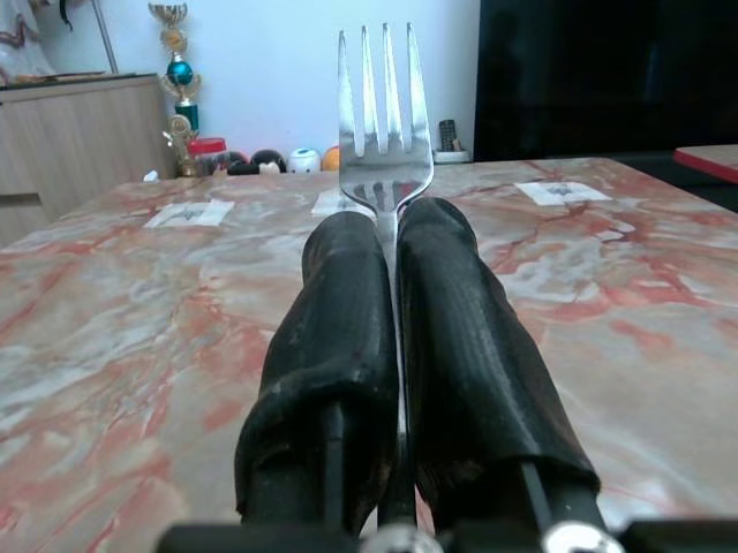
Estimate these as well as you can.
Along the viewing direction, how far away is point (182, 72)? 114.3 cm
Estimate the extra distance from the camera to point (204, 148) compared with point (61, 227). 48.4 cm
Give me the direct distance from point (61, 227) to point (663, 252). 67.7 cm
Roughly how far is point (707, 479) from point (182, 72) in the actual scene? 126.3 cm
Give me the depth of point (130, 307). 37.6 cm
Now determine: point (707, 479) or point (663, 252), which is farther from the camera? Point (663, 252)
